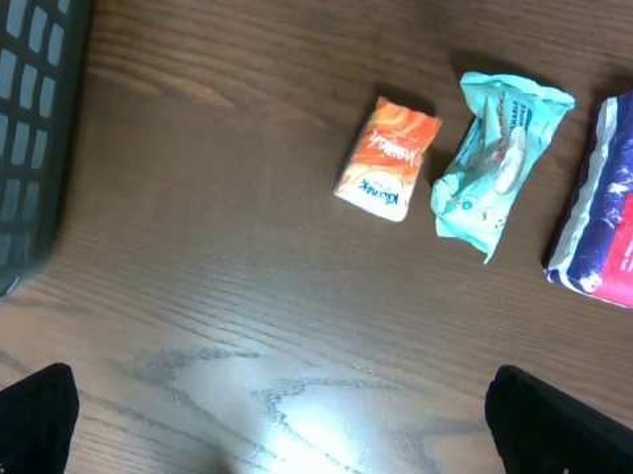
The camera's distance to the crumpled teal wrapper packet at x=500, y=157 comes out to 11.1in.
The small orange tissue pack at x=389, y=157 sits 11.4in from the camera.
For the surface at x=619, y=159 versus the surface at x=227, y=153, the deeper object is the surface at x=227, y=153.
